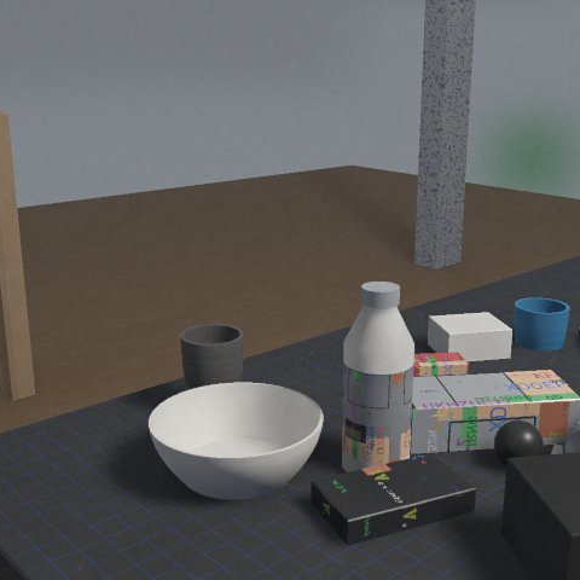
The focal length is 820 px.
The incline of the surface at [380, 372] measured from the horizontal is 89°.
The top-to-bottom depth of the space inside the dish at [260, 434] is 0.043 metres.
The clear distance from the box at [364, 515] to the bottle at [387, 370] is 0.007 metres.
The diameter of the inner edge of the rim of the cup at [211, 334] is 0.052 metres.
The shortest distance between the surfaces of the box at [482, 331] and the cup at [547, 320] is 0.025 metres.
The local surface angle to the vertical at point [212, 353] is 1°.
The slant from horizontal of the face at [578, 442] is 90°.
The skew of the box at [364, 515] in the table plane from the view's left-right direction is 23°.
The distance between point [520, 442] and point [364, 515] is 0.160 metres.
